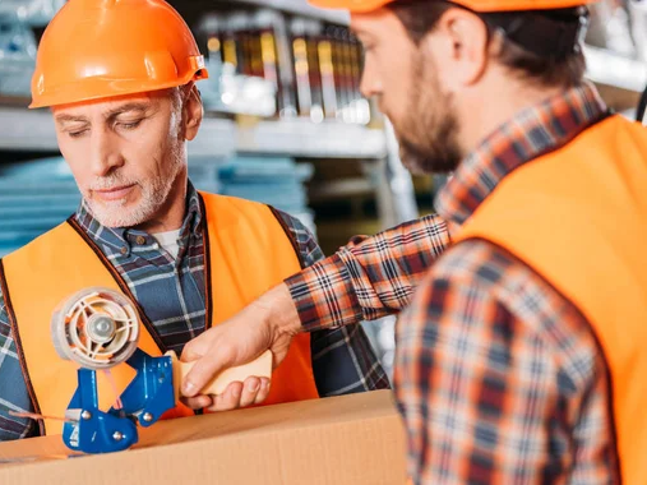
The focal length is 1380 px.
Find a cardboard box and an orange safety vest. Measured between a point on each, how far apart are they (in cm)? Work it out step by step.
Cardboard box: at (204, 463), depth ≈ 154.9 cm
Orange safety vest: at (84, 264), depth ≈ 190.3 cm
Offset across the image ≈ 28.4 cm
Depth offset = 190.3 - 154.9 = 35.4 cm
Distance = √(offset across the image² + depth offset²) = √(28.4² + 35.4²) = 45.4 cm
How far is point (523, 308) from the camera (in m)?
1.260
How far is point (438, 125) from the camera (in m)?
1.402
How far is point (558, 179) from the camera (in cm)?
132.5
